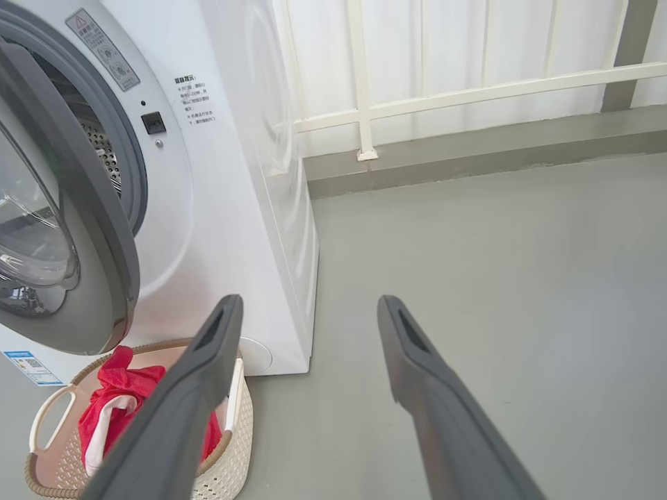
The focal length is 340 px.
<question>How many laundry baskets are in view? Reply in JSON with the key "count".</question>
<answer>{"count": 1}</answer>
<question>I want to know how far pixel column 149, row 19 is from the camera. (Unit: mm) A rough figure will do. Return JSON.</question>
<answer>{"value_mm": 297}</answer>
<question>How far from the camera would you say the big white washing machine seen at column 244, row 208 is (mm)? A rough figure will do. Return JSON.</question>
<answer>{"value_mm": 405}</answer>
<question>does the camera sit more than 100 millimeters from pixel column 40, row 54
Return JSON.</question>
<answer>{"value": true}</answer>
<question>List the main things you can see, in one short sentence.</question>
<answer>I can see a washing machine, a basket with red and white fabric in it, a railing, a grey floor and two gripper fingers.</answer>
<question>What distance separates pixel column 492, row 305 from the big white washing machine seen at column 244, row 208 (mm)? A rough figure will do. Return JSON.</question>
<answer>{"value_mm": 510}</answer>
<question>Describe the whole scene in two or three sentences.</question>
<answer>A white front-loading washing machine stands on a smooth grey floor with its round door open. Below the door is a light-coloured basket holding red and white fabric. A cream metal railing runs along the back, and two dark gripper fingers reach in from the bottom of the view.</answer>
